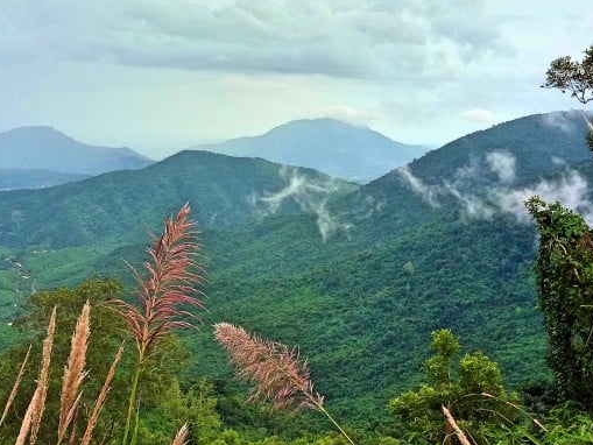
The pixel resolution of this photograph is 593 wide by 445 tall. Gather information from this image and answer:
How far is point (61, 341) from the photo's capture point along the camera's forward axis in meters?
11.5

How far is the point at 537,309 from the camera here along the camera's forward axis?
413 inches

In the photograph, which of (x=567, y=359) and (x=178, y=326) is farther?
(x=567, y=359)

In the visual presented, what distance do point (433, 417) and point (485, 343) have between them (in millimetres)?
37323

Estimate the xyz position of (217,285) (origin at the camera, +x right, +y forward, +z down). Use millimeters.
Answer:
(-254, 2009, 204)

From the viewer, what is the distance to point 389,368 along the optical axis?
46.5 meters

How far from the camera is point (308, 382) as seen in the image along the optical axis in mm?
1608

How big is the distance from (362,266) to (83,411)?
207ft

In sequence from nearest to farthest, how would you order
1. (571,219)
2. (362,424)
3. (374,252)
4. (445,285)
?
(571,219) < (362,424) < (445,285) < (374,252)

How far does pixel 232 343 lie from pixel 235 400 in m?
33.3

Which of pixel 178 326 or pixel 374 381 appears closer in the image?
pixel 178 326

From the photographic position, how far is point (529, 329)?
155ft

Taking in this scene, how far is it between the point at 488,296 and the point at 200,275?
58.9 m

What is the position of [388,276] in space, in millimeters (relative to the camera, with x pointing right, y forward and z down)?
(10028, 69656, 5960)

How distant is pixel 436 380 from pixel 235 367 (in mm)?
10853

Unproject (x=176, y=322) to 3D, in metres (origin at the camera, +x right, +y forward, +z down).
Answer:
(-0.25, 1.32, 0.21)

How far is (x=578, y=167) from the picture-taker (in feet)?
228

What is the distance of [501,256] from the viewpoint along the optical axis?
6284 cm

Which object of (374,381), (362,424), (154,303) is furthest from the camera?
(374,381)

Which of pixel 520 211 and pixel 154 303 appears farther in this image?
pixel 520 211

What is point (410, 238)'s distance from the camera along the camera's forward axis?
77.7 m

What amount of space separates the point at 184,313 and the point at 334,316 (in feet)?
202

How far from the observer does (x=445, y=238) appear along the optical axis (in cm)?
7249
